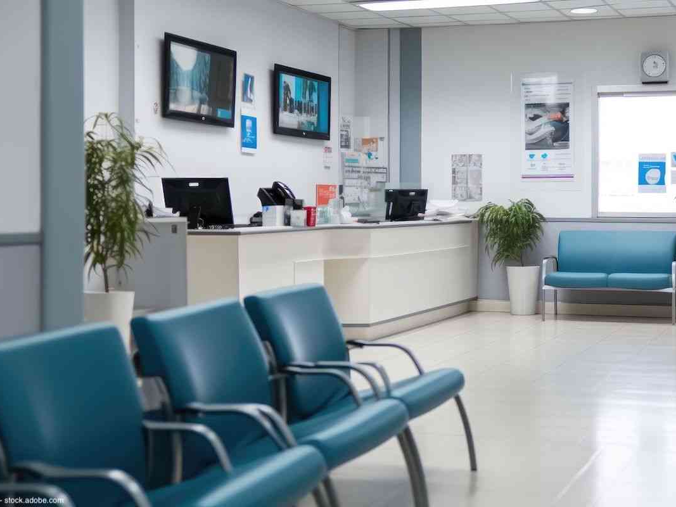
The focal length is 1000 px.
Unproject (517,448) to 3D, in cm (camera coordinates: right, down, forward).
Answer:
(88, 96, 490)

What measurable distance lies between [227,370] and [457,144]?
8.21 meters

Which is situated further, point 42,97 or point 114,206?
point 114,206

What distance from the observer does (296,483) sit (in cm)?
268

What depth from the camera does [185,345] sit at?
3.16m

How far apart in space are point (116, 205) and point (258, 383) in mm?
2009

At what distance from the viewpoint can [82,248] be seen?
4.09m

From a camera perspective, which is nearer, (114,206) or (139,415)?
(139,415)

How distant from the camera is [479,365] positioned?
24.4 ft

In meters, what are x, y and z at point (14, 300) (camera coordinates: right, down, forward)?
(-1.24, 0.18, 3.85)

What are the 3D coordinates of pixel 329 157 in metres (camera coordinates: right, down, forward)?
(-0.09, -1.04, 10.87)

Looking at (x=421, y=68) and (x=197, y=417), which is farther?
(x=421, y=68)

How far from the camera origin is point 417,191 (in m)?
10.0

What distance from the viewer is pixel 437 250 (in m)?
10.1

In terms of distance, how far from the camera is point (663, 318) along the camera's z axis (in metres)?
10.4

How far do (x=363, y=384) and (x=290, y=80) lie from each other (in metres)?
4.21

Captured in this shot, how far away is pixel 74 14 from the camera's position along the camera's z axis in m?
4.00

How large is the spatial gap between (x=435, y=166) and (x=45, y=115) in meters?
7.73

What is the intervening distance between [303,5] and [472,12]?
5.79 ft

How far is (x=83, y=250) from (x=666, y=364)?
486 cm

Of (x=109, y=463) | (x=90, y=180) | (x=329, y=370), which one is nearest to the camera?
(x=109, y=463)

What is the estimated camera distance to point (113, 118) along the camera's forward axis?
7.44m

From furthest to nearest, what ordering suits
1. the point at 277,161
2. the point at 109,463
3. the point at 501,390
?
1. the point at 277,161
2. the point at 501,390
3. the point at 109,463
